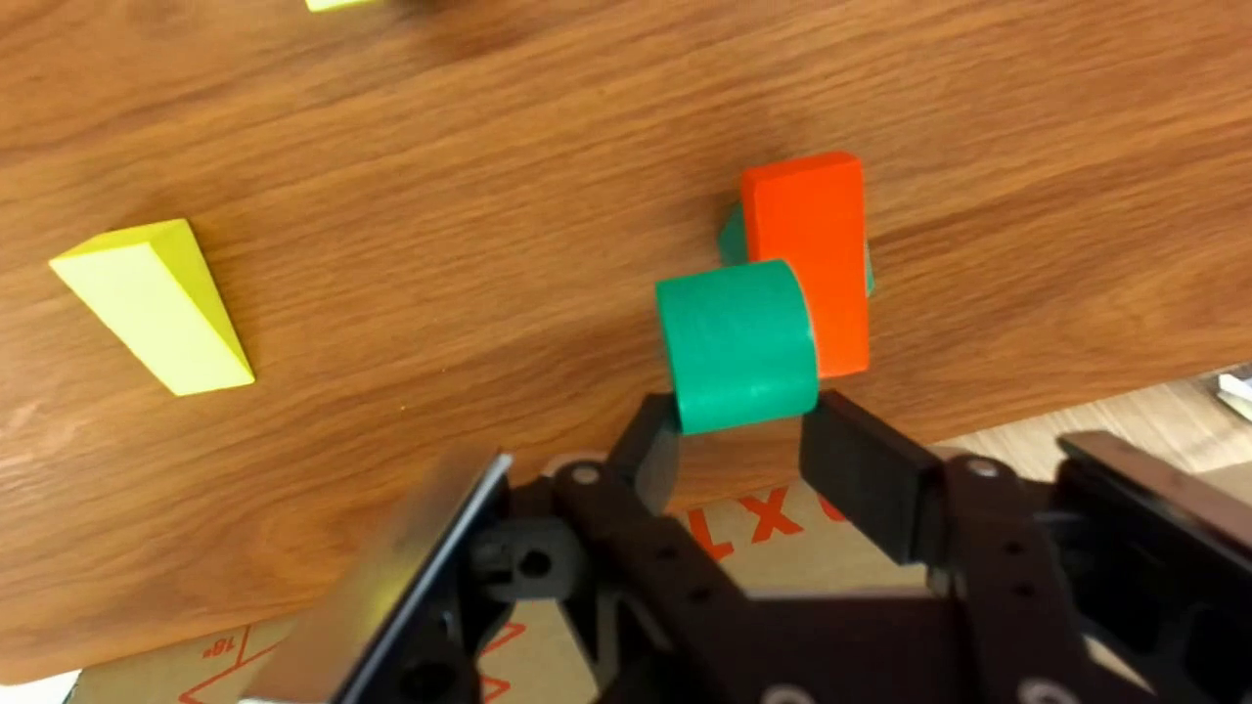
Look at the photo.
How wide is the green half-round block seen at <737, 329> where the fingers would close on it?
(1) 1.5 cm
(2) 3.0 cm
(2)
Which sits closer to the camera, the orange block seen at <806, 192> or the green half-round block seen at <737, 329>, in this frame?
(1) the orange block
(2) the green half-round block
(2)
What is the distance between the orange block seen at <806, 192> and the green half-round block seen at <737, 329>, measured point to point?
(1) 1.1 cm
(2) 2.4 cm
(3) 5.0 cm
(3)
